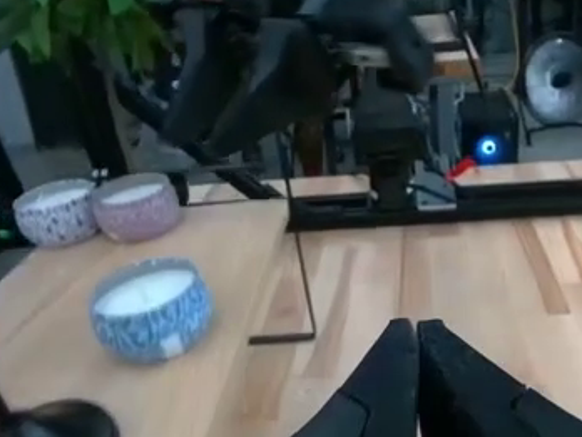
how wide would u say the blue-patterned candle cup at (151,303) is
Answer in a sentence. The width of the blue-patterned candle cup at (151,303) is 60 mm.
